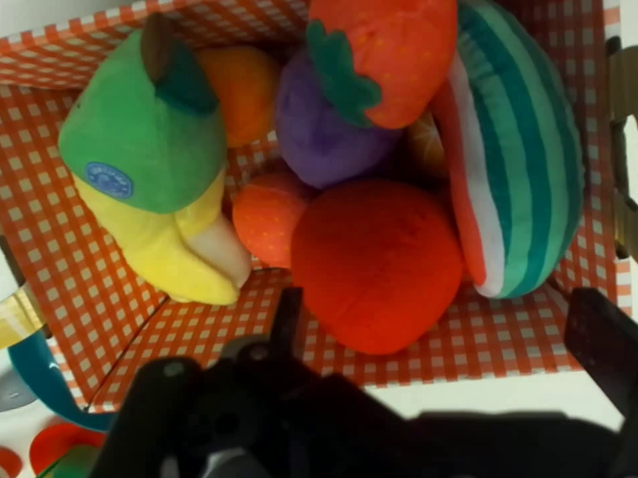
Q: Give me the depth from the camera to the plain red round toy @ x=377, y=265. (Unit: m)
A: Its depth is about 0.193m.
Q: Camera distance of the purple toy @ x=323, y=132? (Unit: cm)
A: The depth is 20.4cm.
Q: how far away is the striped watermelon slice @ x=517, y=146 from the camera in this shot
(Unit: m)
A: It's 0.171m away.
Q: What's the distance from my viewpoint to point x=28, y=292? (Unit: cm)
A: Roughly 22.6cm from the viewpoint.
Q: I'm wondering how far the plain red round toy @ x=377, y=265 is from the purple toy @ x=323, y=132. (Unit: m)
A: 0.060m
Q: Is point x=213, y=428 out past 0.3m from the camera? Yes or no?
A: No.
